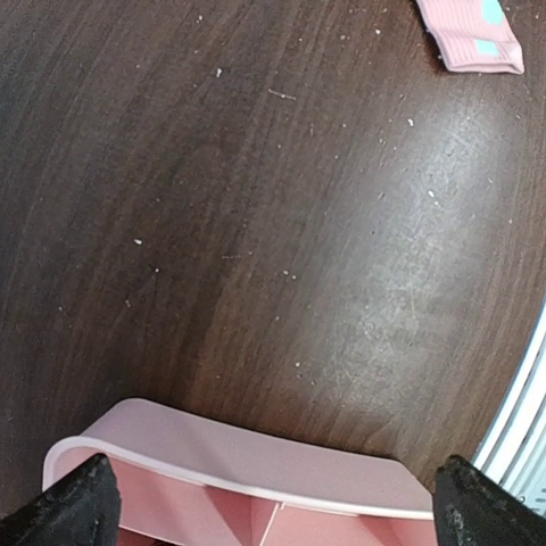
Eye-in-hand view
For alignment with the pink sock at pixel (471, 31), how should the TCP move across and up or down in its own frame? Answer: right by 14.9 centimeters; up by 17.2 centimeters
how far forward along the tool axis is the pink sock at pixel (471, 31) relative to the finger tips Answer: 22.1 centimeters
